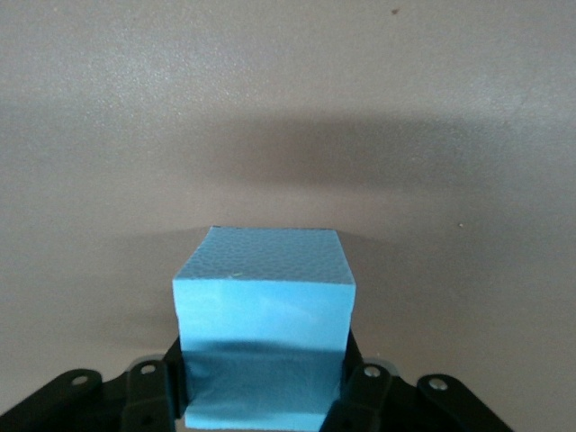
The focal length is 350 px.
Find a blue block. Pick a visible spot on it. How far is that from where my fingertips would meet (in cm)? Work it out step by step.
Where the fingertips would meet: at (268, 351), depth ~ 16.4 cm
Blue block: at (265, 294), depth ~ 11.7 cm
Ahead = object depth - fingertip depth = 11.7 - 16.4 = -4.7 cm
Right of the fingertips ~ 0.2 cm
Down from the fingertips ~ -3.7 cm
Total distance = sqrt(ahead**2 + right**2 + down**2) = sqrt((-4.7)**2 + 0.2**2 + (-3.7)**2) = 6.0 cm
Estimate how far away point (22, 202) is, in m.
0.159
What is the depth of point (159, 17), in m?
0.141
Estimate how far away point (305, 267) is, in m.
0.127
